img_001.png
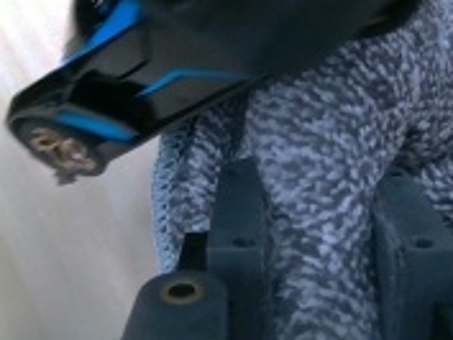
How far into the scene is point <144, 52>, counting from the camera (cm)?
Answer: 9.6 cm
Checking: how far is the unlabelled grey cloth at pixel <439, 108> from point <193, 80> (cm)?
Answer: 4.8 cm
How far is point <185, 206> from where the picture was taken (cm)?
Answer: 9.7 cm
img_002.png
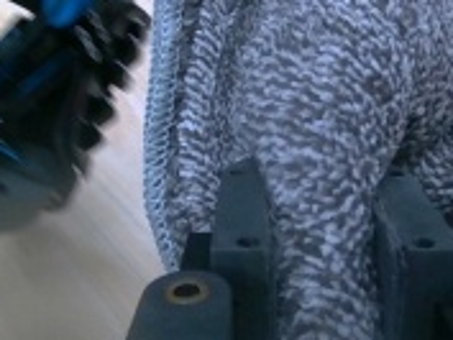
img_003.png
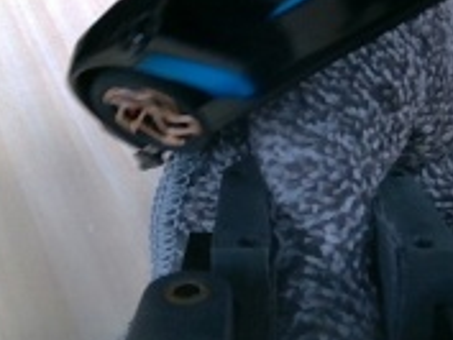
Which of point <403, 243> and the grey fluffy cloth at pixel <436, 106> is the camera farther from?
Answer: the grey fluffy cloth at pixel <436, 106>
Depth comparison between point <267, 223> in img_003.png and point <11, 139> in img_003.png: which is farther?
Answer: point <11, 139> in img_003.png
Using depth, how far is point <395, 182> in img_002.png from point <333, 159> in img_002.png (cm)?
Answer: 1.2 cm
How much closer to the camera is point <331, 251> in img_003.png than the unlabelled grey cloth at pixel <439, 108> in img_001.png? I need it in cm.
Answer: 2.7 cm
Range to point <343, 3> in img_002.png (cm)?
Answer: 9.8 cm
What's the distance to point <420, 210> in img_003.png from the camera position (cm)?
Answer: 8.0 cm
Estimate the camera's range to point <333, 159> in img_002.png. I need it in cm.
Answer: 8.7 cm
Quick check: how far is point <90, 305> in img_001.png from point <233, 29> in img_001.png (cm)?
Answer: 14.8 cm
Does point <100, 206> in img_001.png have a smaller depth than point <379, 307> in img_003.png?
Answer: nope
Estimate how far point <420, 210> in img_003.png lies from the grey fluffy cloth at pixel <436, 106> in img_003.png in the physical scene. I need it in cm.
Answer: 2.6 cm
